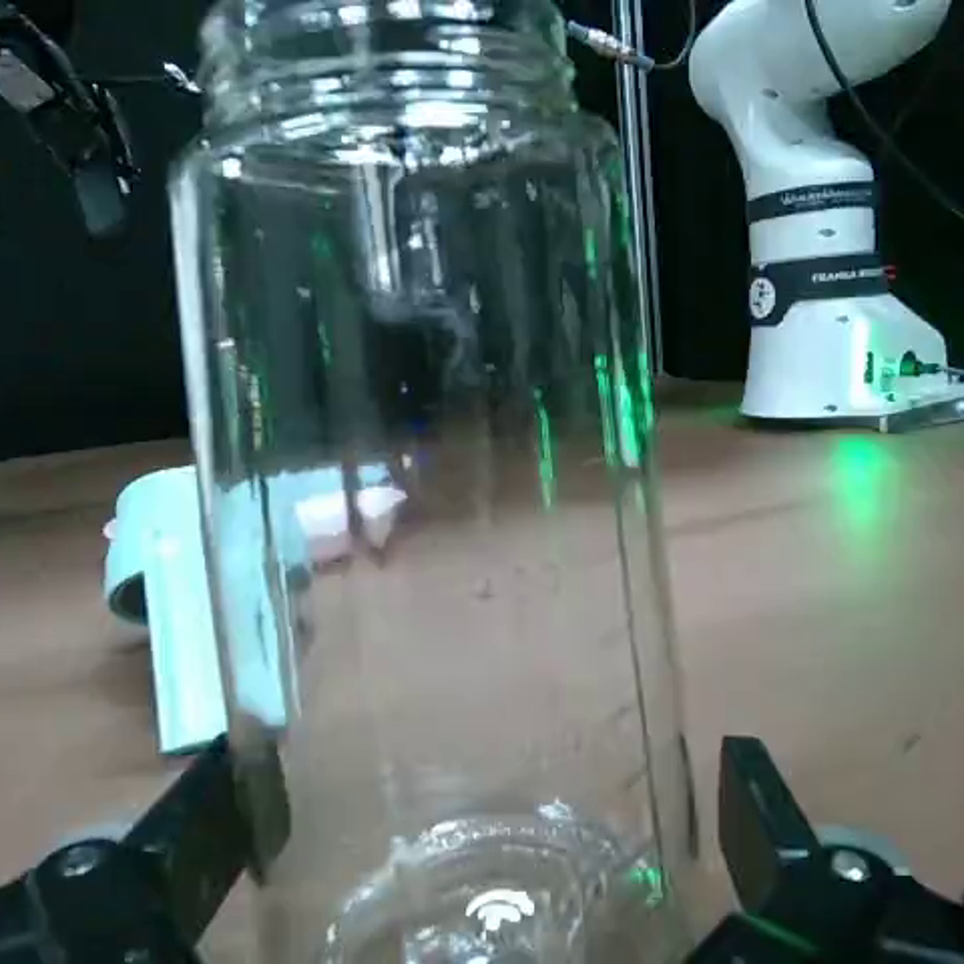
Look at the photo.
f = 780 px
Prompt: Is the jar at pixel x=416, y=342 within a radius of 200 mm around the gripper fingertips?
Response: yes

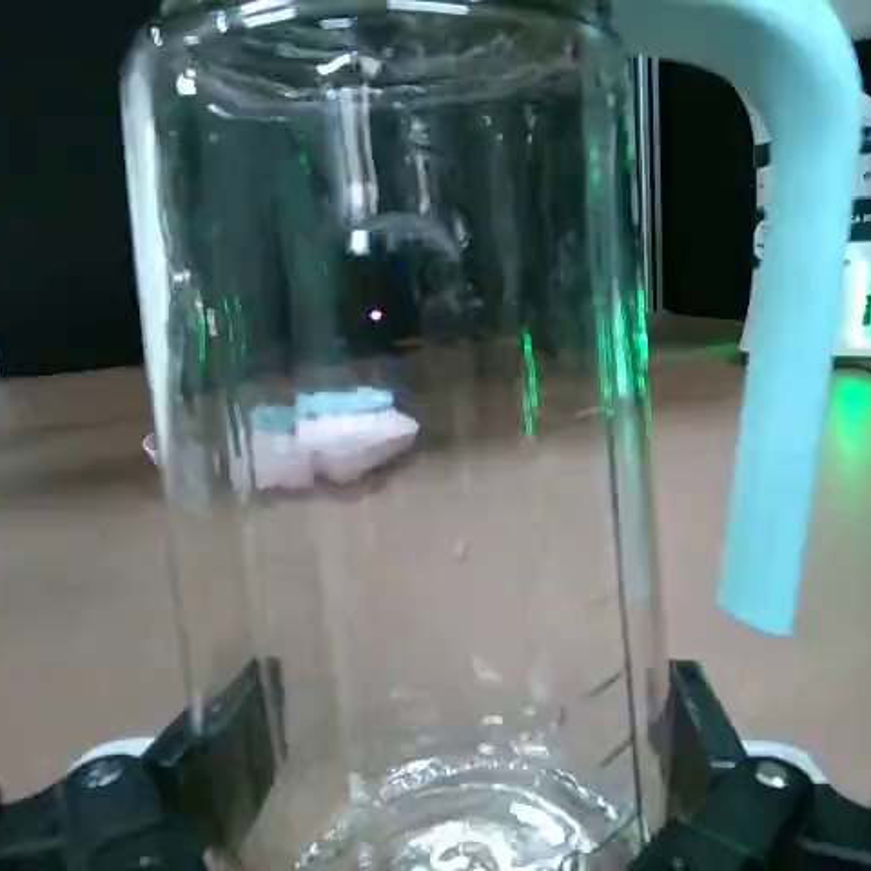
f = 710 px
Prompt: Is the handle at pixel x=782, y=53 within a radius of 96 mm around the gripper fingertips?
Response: no

